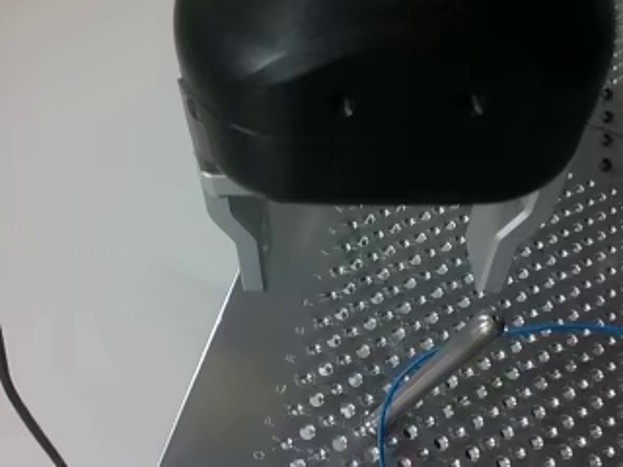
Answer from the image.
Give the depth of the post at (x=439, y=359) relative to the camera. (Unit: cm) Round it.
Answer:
around 26 centimetres
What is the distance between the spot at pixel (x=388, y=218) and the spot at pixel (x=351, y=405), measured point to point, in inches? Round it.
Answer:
around 6 inches
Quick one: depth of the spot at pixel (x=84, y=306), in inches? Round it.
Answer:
around 14 inches
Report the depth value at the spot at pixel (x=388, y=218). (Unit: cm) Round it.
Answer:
around 43 centimetres
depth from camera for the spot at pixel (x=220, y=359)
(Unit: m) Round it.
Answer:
around 0.36 metres
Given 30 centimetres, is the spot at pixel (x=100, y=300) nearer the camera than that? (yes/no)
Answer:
no
